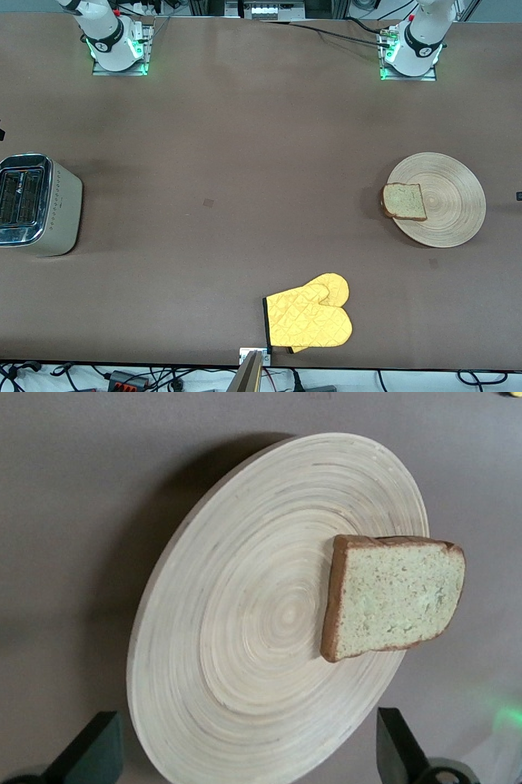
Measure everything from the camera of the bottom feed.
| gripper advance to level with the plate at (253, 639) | 18.0 cm |
